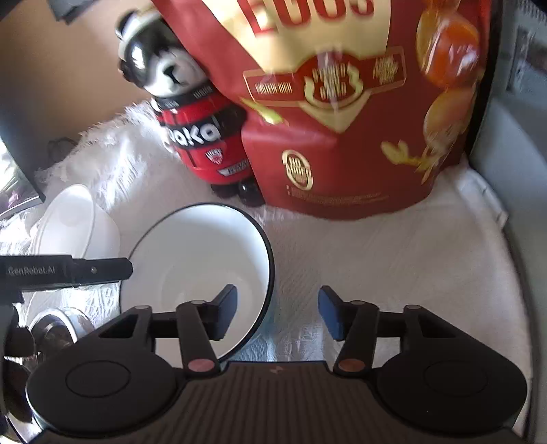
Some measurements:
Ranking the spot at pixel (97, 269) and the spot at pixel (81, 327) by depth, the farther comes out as the spot at pixel (81, 327).
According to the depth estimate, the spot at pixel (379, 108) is 15 centimeters from the camera.
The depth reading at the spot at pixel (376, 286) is 21 centimeters.
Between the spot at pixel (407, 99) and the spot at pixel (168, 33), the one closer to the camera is the spot at pixel (168, 33).
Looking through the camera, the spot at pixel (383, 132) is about 16 centimeters away.
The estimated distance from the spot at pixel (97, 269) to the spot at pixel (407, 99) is 26 centimeters.
